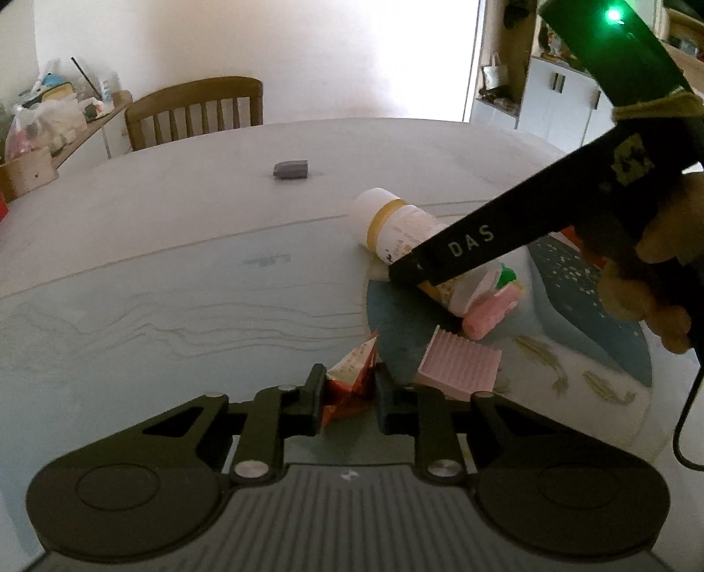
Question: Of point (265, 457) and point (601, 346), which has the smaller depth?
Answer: Point (265, 457).

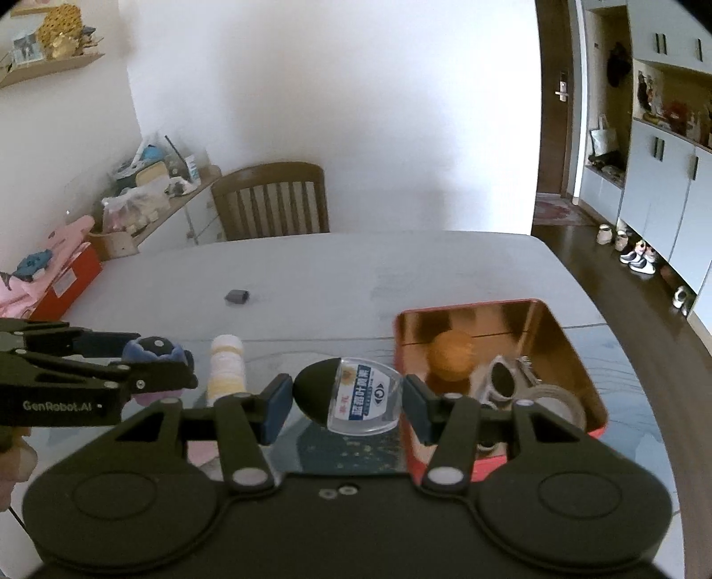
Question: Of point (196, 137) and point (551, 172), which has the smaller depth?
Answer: Point (196, 137).

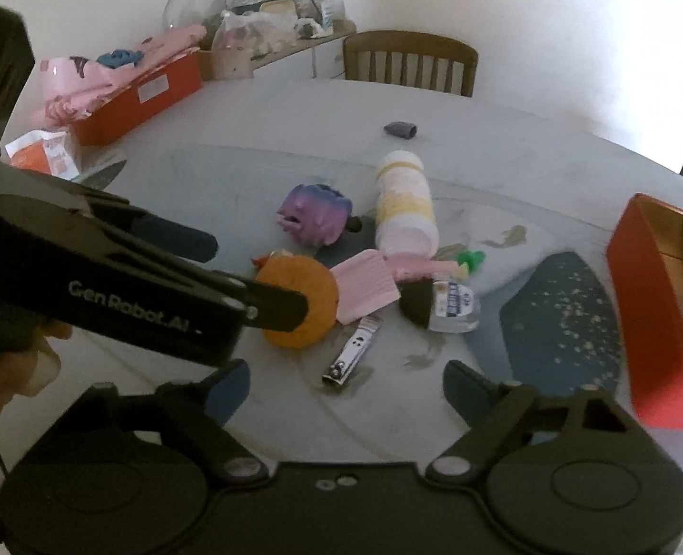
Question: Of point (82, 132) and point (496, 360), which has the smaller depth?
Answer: Point (496, 360).

